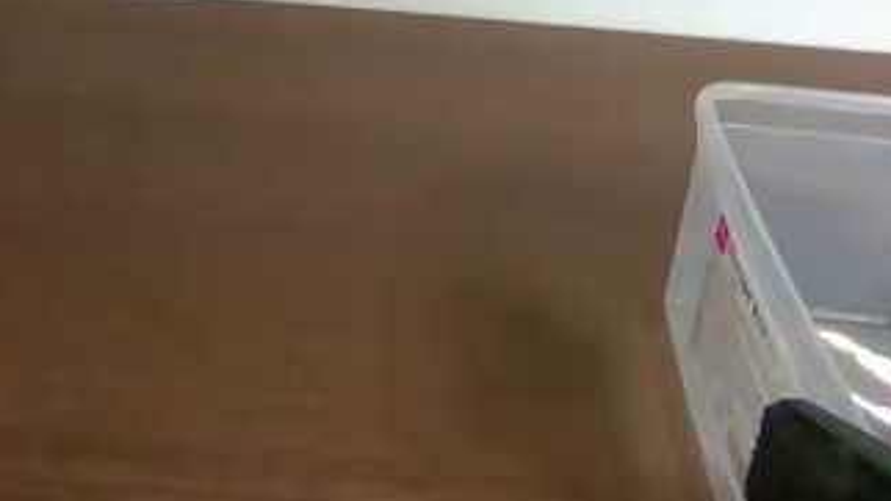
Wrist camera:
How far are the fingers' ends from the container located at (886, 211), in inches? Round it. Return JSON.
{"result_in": 13}
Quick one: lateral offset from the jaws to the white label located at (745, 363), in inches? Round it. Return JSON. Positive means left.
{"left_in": -5}
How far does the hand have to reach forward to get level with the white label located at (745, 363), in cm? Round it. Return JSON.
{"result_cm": 15}
